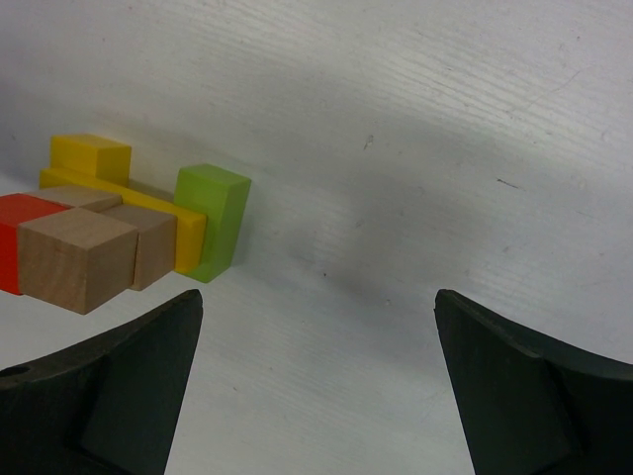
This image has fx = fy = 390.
<question>Of the yellow block near (100, 157) and the plain brown block near (75, 252), is the yellow block near (100, 157) the one that isn't nearer the camera?</question>
<answer>Yes</answer>
<question>By the rule that equal-sized things look smaller with distance, which of two equal-sized objects at these positions would seem smallest, the yellow block near (100, 157) or the plain brown block near (75, 252)?</question>
<answer>The yellow block</answer>
<question>Claim one: the green block near (210, 190) sits left of the plain brown block near (75, 252). Claim two: the green block near (210, 190) sits right of the plain brown block near (75, 252). Which claim is true, the first claim or the second claim?</question>
<answer>The second claim</answer>
<question>Seen from the reverse side of a transparent slide of this photo, which side of the yellow block near (100, 157) is the green block near (210, 190) on: left or right?</question>
<answer>Left</answer>
<question>Reading the picture downward from its upper edge, which comes last, the plain brown block near (75, 252) or the yellow block near (100, 157)?</question>
<answer>The plain brown block</answer>
